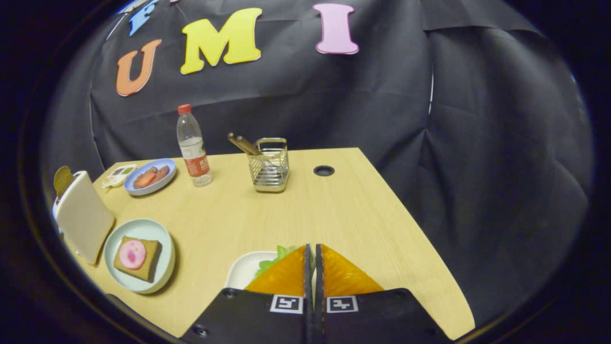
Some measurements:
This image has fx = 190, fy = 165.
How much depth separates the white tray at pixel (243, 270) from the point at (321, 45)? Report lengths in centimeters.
32.5 cm
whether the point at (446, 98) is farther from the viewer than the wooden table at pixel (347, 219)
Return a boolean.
true
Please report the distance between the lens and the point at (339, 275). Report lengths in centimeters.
9.5 cm
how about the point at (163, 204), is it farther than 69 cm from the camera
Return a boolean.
false
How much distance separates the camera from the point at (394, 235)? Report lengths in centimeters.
26.4 cm
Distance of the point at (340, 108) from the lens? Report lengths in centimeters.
69.3 cm
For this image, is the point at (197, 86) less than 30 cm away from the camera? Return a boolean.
false
